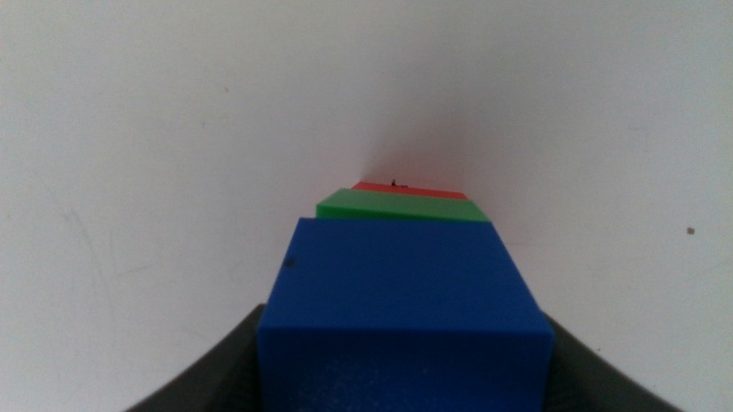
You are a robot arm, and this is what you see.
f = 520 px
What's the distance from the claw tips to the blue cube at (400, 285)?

approx. 0.5 in

